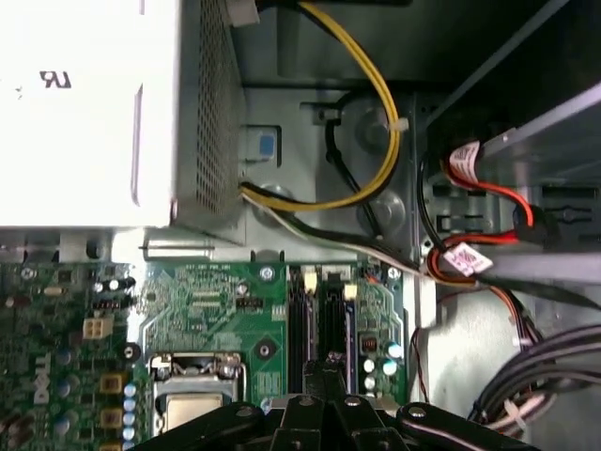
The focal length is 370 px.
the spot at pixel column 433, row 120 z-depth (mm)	218
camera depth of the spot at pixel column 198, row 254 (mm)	217
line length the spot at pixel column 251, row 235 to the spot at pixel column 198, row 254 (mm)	33
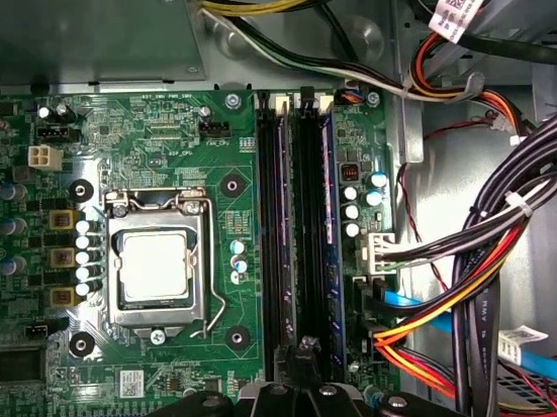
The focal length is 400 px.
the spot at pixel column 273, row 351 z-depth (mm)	193
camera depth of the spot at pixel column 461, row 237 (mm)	158
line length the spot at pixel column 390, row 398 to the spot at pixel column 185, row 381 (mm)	118
